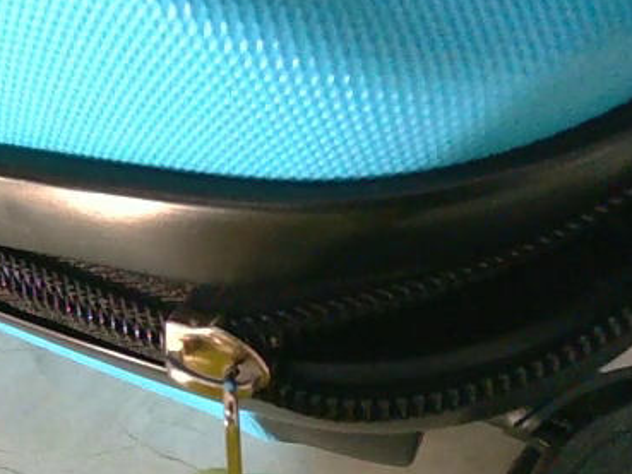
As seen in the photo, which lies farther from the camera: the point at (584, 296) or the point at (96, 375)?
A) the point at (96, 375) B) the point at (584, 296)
A
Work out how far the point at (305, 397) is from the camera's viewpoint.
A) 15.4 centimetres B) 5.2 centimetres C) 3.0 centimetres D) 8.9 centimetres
D
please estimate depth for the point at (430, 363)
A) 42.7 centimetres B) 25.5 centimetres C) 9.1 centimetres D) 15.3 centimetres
C
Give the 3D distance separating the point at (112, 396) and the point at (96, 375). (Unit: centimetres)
0.8 centimetres
